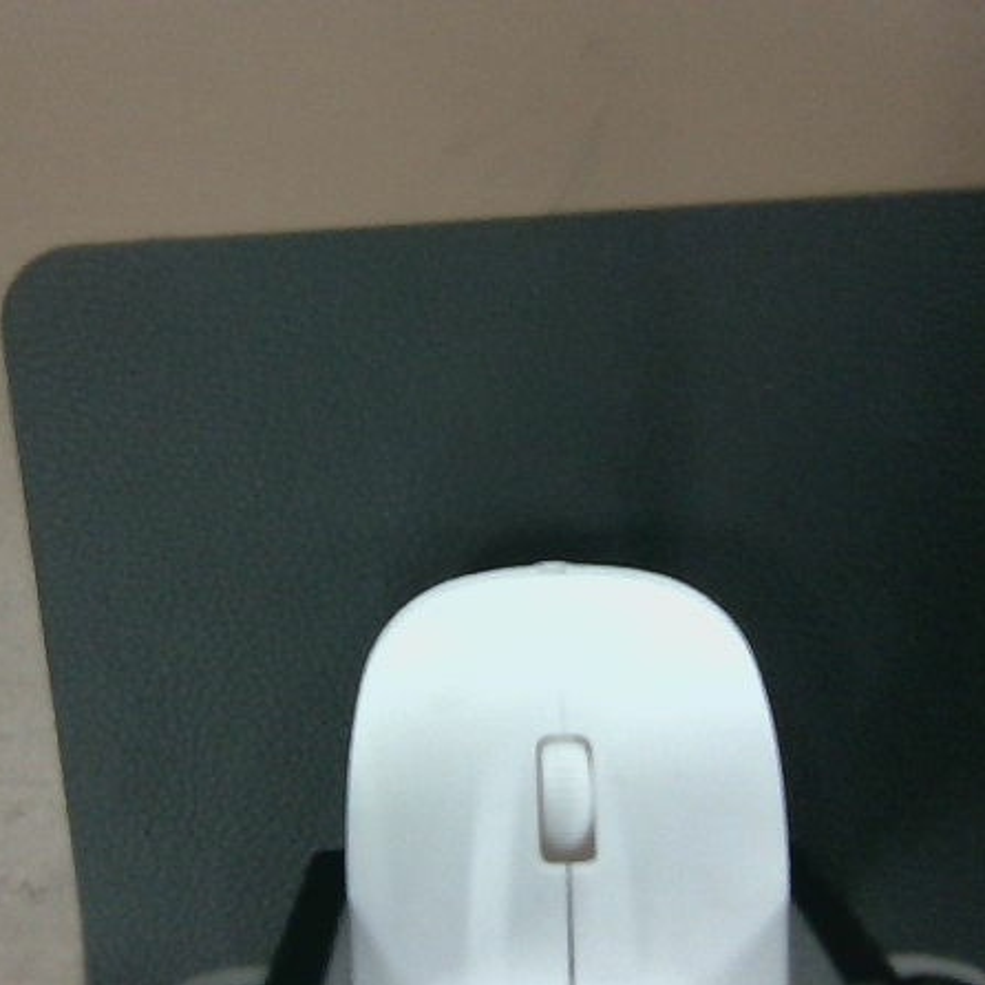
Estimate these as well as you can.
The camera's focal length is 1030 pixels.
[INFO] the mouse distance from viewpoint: 0.134 metres
